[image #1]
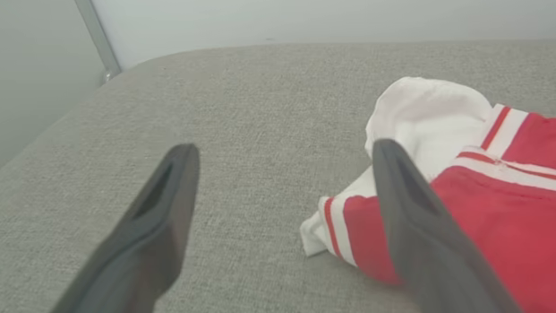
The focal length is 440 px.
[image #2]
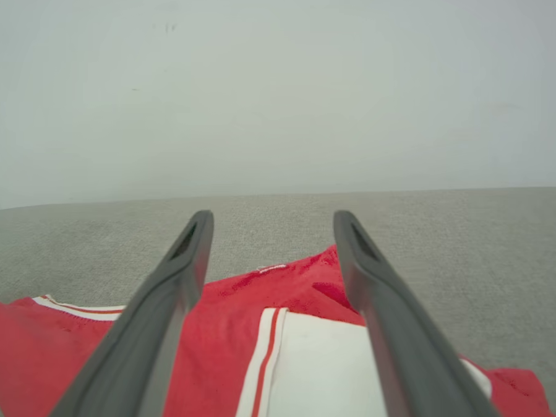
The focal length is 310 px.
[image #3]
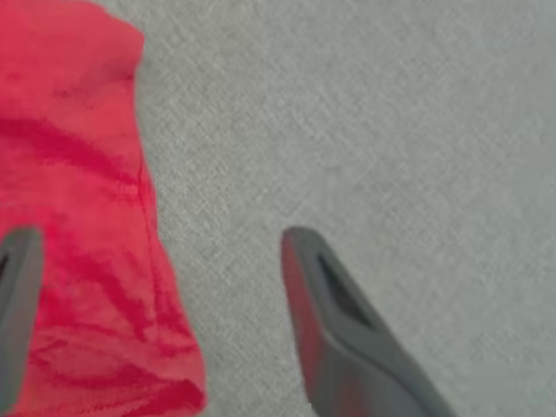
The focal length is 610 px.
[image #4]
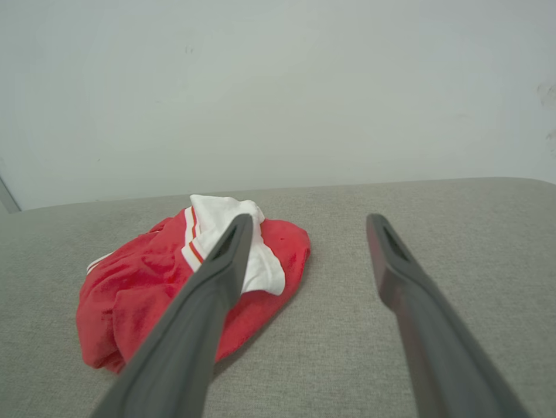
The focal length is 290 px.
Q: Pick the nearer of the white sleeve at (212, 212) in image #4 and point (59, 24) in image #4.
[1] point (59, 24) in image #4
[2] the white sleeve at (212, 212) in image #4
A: 2
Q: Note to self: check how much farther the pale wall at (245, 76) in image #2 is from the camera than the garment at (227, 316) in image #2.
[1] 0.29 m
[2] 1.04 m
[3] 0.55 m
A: 1
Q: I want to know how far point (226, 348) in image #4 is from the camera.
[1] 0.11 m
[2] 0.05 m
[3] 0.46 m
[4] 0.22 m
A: 4
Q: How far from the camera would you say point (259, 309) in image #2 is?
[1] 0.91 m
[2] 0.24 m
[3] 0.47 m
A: 2
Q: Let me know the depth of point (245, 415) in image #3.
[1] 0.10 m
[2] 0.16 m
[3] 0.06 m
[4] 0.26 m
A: 4
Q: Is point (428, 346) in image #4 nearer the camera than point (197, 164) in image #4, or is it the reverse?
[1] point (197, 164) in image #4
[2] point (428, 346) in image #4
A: 2
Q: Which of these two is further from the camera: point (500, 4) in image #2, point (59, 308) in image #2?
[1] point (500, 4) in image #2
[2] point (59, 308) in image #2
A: 1
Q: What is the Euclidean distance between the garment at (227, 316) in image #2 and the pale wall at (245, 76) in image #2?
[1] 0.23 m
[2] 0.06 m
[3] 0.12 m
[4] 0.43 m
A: 4
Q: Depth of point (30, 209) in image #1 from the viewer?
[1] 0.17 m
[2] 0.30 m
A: 2
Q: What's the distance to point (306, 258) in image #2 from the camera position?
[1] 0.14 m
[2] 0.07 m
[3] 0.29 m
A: 3
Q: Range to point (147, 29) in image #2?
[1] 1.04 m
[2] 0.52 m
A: 2
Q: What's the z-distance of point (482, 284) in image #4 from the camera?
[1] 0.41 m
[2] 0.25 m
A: 2
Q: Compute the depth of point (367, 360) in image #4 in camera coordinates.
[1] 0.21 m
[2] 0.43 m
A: 1
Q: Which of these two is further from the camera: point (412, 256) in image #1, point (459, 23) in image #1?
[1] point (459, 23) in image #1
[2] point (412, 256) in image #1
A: 1
